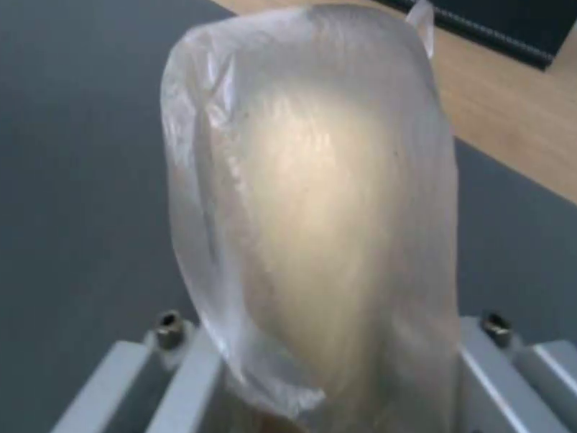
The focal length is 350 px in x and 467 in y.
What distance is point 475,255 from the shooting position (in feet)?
0.52

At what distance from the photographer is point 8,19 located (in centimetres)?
18.8

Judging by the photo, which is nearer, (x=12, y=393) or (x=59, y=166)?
(x=12, y=393)

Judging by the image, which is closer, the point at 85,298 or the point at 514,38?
the point at 85,298

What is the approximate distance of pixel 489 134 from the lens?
22.2 centimetres

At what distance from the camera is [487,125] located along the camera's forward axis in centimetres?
22.8

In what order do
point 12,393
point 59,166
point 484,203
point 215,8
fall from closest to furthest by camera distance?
point 12,393
point 59,166
point 484,203
point 215,8

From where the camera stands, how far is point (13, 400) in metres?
0.09

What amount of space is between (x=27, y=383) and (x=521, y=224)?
20.8 cm

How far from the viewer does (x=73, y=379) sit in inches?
3.88

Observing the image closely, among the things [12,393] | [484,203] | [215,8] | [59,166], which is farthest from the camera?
[215,8]

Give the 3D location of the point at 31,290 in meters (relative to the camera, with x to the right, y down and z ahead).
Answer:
(-0.084, 0.018, 0.110)

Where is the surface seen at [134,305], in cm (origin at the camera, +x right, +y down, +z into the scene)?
(-5.1, 2.2, 11.4)

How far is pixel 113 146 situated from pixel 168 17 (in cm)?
10.0

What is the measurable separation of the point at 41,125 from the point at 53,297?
0.07 meters

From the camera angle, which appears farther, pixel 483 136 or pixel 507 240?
pixel 483 136

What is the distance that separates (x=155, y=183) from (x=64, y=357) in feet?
0.20

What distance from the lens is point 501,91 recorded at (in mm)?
254

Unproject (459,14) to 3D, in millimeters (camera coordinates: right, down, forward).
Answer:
(137, -122, 289)

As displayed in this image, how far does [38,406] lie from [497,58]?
12.98 inches

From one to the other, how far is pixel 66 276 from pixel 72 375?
0.091 ft

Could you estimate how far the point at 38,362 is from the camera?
0.10 meters

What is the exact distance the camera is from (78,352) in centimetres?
10.3
